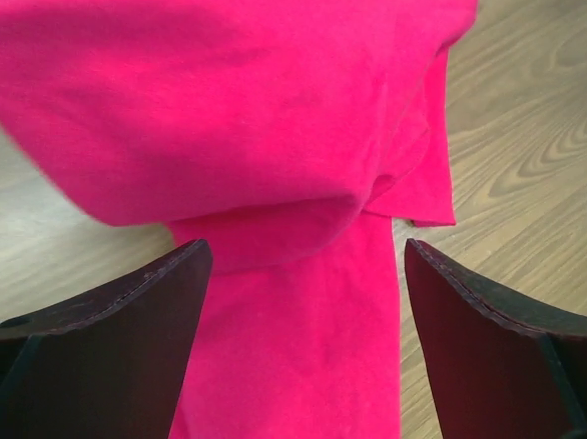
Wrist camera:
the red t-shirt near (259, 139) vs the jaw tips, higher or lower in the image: higher
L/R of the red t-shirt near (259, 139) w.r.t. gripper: left
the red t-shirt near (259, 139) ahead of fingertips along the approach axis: 0.03 m
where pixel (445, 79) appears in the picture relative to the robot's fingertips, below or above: above
